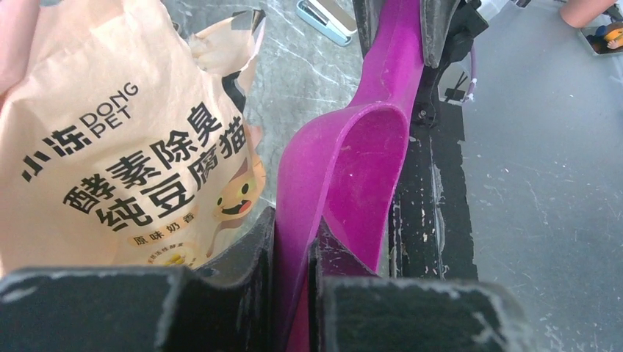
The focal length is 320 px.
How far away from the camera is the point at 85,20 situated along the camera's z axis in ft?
0.484

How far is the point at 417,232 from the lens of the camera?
1.385ft

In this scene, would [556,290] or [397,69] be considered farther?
[556,290]

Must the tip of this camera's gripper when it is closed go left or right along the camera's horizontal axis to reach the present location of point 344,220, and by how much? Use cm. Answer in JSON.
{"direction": "right", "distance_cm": 2.3}

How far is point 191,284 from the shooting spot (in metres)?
0.033

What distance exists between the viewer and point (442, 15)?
0.471 feet

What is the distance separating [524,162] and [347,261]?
534 millimetres

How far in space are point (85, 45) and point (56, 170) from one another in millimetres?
62

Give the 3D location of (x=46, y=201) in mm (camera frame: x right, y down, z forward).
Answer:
(-127, 11, 151)

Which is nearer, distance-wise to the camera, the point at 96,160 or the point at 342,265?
the point at 342,265

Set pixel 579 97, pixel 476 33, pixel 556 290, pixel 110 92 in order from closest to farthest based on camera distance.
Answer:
pixel 110 92 < pixel 476 33 < pixel 556 290 < pixel 579 97

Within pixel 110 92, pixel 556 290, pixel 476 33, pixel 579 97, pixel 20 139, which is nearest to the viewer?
pixel 20 139

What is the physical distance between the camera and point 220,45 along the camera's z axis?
26.7 cm

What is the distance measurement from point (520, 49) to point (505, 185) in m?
0.310

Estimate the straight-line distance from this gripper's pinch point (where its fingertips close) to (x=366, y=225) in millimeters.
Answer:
34

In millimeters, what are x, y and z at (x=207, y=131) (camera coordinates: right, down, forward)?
(-67, -30, 206)

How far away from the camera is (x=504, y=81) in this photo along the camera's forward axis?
561 millimetres

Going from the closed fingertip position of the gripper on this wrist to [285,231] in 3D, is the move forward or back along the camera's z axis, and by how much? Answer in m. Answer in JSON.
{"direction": "back", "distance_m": 0.039}

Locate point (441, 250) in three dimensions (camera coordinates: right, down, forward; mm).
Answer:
(173, 96, 416)

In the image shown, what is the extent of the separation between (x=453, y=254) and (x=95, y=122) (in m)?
0.416

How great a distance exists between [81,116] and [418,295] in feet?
0.552

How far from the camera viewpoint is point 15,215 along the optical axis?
0.438ft

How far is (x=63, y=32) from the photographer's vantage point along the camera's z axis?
0.461ft

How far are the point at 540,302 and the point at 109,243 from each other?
502 millimetres

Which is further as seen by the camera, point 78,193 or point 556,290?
point 556,290

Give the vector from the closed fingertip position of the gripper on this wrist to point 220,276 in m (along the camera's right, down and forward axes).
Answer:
(-0.015, 0.005, -0.076)

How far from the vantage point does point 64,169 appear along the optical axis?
0.154 meters
